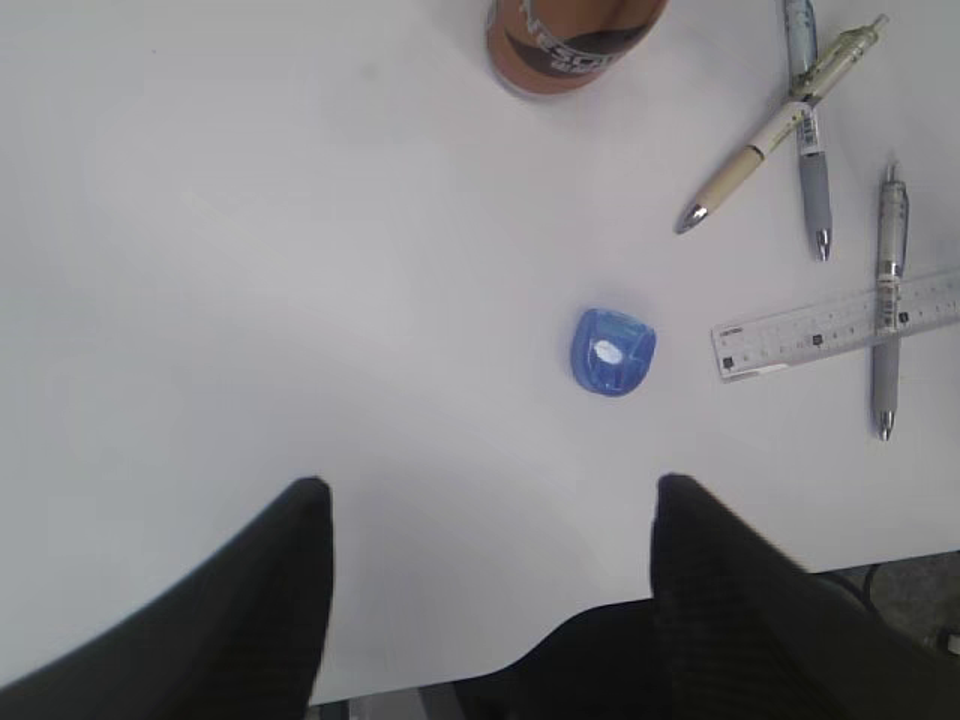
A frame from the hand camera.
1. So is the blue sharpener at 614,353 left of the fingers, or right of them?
Right
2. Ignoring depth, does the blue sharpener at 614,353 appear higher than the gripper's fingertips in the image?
Yes
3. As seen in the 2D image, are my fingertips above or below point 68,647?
Above
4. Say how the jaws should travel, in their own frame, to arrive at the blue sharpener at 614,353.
Right: 60 mm, then down: 61 mm, then forward: 223 mm
